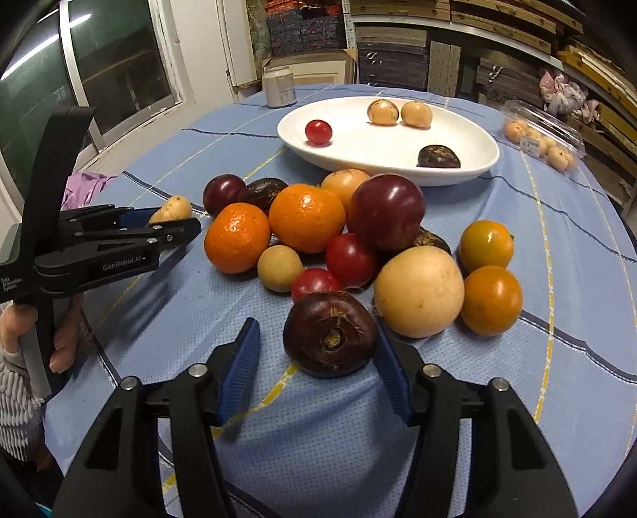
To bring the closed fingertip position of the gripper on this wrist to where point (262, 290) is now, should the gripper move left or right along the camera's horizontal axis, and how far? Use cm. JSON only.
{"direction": "left", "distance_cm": 3.4}

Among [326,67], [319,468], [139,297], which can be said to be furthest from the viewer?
[326,67]

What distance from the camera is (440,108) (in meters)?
0.278

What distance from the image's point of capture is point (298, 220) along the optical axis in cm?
13.8

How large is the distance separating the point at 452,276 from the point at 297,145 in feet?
0.547

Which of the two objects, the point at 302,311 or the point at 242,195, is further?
the point at 242,195

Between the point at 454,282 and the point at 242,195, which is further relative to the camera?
the point at 242,195

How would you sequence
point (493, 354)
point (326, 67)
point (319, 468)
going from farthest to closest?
point (326, 67)
point (493, 354)
point (319, 468)

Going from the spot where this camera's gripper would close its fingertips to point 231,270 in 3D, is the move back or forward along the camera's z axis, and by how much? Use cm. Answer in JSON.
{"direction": "forward", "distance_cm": 1.9}

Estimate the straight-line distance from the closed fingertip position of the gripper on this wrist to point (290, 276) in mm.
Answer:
33

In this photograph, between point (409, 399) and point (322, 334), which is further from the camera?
point (322, 334)

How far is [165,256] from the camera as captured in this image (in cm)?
18.7

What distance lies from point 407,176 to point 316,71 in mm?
1393

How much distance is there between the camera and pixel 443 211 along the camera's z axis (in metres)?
0.182

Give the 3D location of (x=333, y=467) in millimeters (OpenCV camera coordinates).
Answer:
(9, 95, 84)

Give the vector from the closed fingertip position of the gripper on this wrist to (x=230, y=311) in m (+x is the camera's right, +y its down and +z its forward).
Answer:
(-0.054, -0.006, 0.017)

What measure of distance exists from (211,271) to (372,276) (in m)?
0.114

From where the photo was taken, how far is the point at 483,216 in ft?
0.558

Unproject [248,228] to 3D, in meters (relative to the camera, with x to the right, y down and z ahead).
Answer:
(-0.039, -0.020, 0.140)

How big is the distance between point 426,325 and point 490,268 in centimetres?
5.0

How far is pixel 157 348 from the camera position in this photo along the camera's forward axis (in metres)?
0.132

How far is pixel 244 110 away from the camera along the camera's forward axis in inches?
18.50

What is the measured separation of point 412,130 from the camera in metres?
0.282

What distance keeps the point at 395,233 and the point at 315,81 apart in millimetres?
1460

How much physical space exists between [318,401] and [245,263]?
3.51 inches

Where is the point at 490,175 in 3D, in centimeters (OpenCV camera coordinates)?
(19.9, -9.8, 21.2)

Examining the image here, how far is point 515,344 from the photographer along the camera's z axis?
105 millimetres
